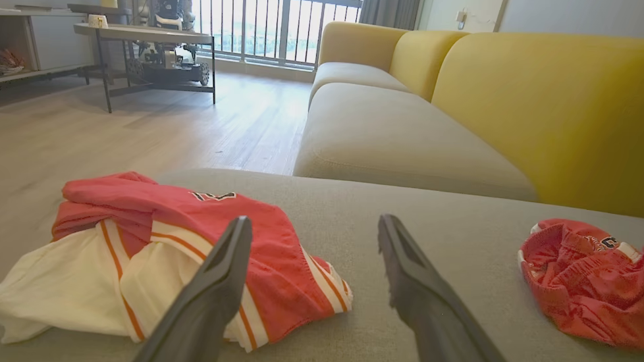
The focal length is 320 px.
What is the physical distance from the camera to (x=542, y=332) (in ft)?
0.94

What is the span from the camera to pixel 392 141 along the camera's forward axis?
0.84 metres

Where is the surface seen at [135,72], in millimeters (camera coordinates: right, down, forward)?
(-1396, -816, 2318)

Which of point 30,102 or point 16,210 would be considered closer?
point 16,210

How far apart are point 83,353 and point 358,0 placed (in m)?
3.61

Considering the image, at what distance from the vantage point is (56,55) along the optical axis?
1.89 meters

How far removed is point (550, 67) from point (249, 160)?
1.14m

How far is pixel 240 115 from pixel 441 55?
4.047 ft

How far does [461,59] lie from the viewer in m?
1.30

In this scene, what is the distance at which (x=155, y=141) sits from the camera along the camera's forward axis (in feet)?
4.94

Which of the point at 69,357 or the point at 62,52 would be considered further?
the point at 62,52

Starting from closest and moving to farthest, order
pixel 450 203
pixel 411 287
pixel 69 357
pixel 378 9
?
pixel 411 287 < pixel 69 357 < pixel 450 203 < pixel 378 9

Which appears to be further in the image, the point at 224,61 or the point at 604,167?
the point at 224,61

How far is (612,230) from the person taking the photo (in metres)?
0.48

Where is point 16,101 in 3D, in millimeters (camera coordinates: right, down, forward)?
(-1790, -469, 1755)

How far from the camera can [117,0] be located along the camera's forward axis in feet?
8.07

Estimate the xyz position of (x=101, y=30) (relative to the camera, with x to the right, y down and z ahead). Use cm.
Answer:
(-114.5, -78.1, 158.0)

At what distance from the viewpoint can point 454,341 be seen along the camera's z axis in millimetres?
64

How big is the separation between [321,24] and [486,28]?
202.0 cm

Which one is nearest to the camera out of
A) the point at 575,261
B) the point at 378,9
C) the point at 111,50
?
the point at 575,261

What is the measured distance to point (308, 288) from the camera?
260mm

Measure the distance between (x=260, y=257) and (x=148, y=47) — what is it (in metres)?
2.70

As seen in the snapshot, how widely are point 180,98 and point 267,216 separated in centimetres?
219.8
